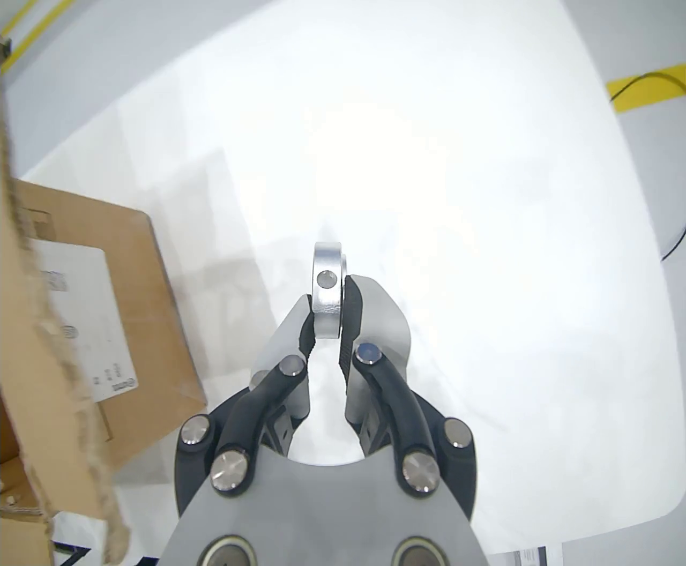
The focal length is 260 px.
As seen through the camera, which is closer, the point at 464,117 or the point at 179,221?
the point at 464,117

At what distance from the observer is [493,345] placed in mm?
224

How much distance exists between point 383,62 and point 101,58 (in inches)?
14.43

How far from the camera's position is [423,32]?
0.223 metres

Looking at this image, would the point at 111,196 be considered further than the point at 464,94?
Yes

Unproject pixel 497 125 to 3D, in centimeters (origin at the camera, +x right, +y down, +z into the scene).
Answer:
(13.5, -13.1, 21.6)

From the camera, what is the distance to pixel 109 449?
181mm

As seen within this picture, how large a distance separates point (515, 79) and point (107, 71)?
46.5 cm

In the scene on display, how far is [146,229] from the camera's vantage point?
0.272 metres

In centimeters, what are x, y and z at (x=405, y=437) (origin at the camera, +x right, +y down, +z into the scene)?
(1.6, 3.9, 6.3)

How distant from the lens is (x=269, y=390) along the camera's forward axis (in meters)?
0.076

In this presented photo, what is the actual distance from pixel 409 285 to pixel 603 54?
266mm

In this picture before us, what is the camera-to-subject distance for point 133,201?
0.957ft

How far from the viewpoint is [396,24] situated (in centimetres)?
22.7

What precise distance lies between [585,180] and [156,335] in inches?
16.23

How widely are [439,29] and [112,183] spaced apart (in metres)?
0.390

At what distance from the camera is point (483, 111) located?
0.217 metres

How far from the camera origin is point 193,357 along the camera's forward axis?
0.924 feet

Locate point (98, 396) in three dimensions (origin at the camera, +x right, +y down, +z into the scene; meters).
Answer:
(-0.183, 0.091, 0.185)

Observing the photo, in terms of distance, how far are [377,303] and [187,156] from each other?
289 mm
